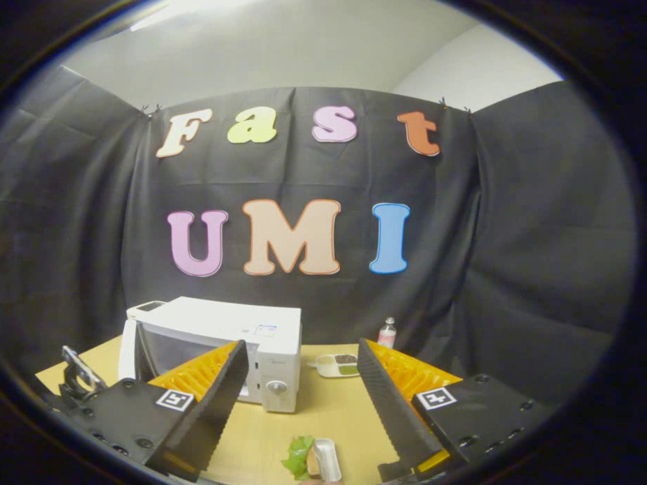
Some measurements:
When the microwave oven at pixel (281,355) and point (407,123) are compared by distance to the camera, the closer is the microwave oven at pixel (281,355).
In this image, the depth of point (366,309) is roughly 86.4 centimeters.
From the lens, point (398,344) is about 87.2 centimeters away.
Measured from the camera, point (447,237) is 86.4 centimeters away.
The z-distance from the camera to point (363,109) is 86.9 centimeters.
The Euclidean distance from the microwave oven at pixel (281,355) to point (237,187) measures 72.9 centimeters.
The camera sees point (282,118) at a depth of 84.6 centimeters.
